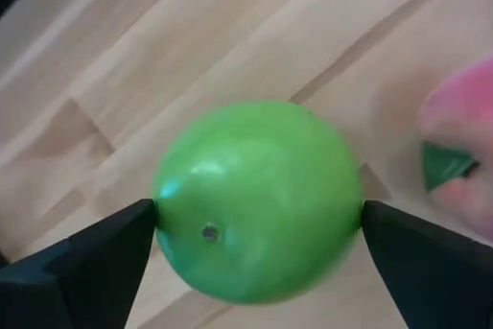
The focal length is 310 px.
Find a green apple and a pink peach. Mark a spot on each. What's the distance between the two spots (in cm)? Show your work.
Green apple: pixel (257, 199), depth: about 9.3 cm
Pink peach: pixel (488, 166), depth: about 11.1 cm
Offset across the image: about 8.6 cm
Depth offset = 11.1 - 9.3 = 1.8 cm
Straight-line distance = sqrt(offset across the image^2 + depth offset^2) = sqrt(8.6^2 + 1.8^2) = 8.8 cm
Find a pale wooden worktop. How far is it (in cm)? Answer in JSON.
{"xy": [115, 71], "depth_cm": 16.0}
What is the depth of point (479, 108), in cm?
11.3
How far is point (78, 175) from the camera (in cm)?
17.1
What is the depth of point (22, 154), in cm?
17.3
